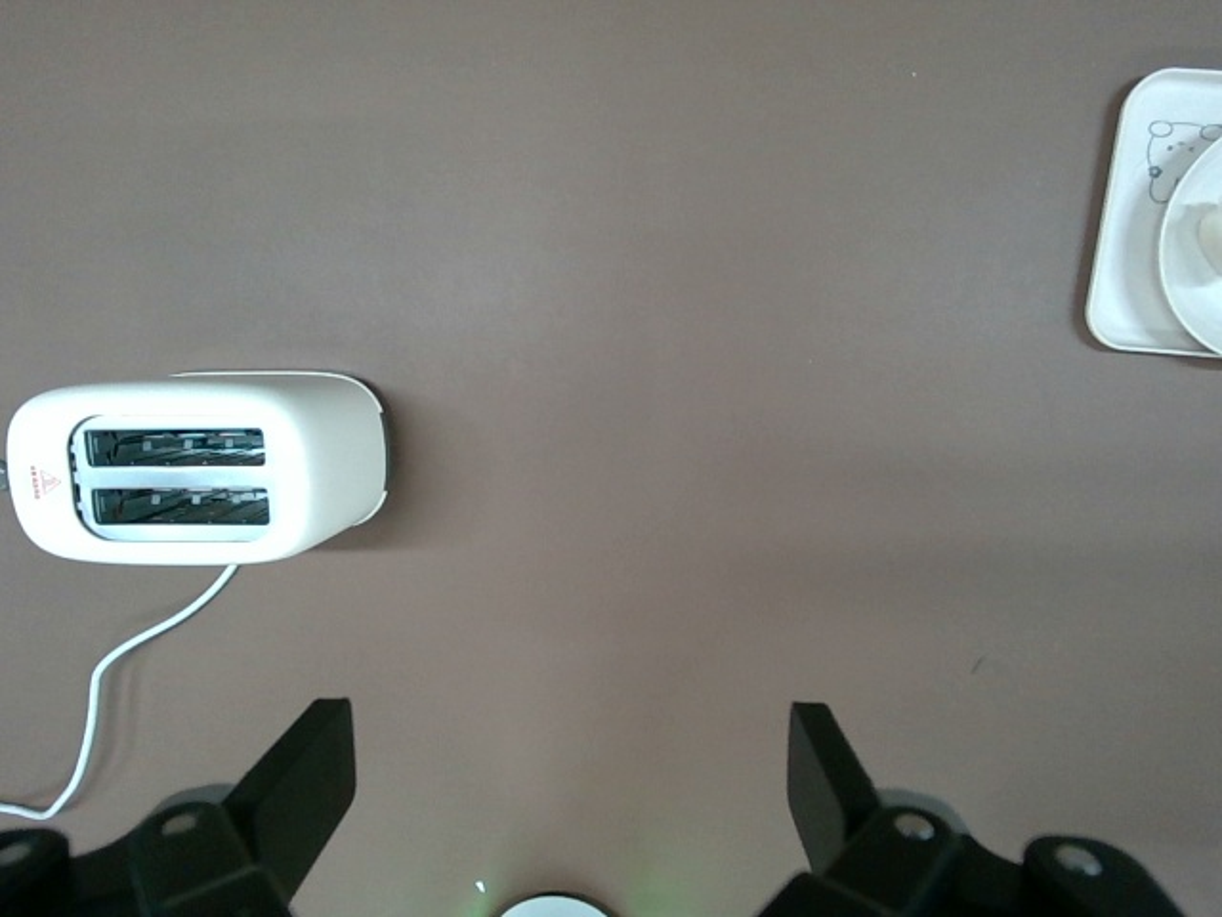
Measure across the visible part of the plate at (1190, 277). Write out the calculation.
Physical size ≈ 13.2 cm
Edges: (1190, 169), (1190, 333)
Size in pixels = 333 − 169 = 164 px
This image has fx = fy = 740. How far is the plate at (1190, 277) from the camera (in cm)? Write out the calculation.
Depth = focal length × physical size / size in pixels = 740 × 13.2 / 164 = 59.6 cm
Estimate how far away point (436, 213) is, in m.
0.63
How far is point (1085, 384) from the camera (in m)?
0.63
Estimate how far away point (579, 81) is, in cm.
61.1
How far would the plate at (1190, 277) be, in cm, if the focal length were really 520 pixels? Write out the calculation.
Depth = focal length × physical size / size in pixels = 520 × 13.2 / 164 = 41.9 cm
